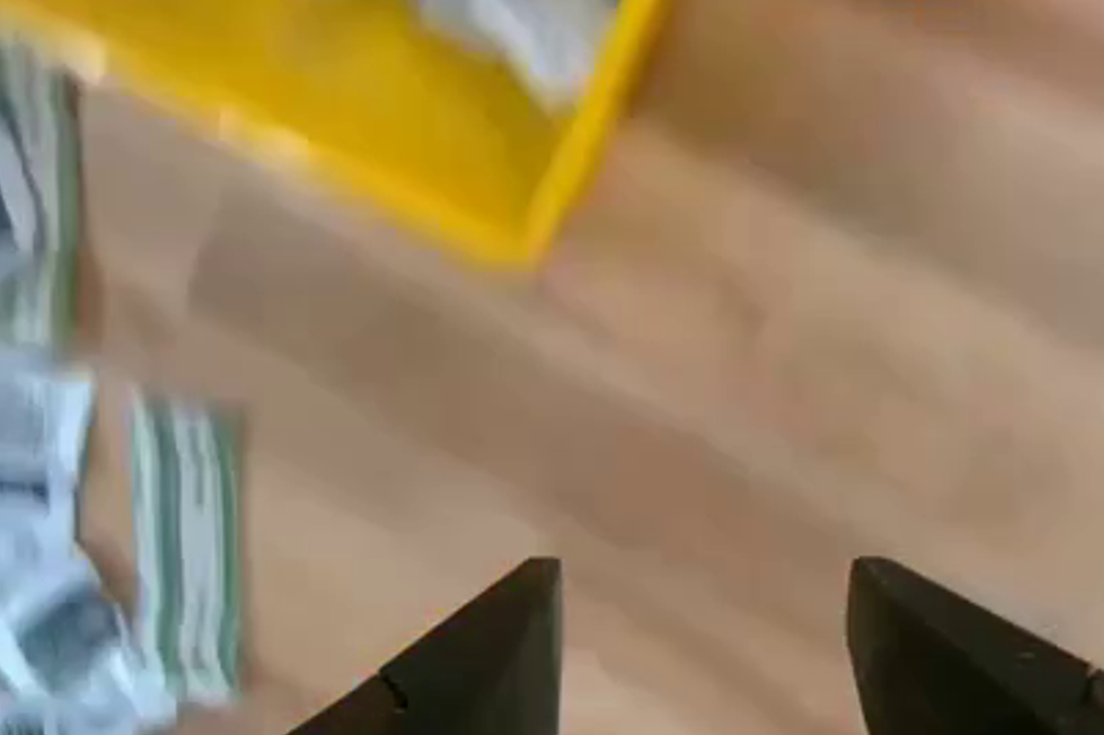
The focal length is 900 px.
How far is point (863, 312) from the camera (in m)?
0.20
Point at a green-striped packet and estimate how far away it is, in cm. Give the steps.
Location: (185, 436)
Opposite edges: (187, 403), (187, 697)
Size in the image = 697 - 403 = 294 px
Actual size: about 8.1 cm
Distance from the camera = focal length * actual size / size in the image = 900 * 8.1 / 294 = 24.8 cm
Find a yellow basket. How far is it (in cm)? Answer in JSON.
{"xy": [306, 67], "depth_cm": 21.5}
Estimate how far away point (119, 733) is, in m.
0.25
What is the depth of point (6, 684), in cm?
25.8
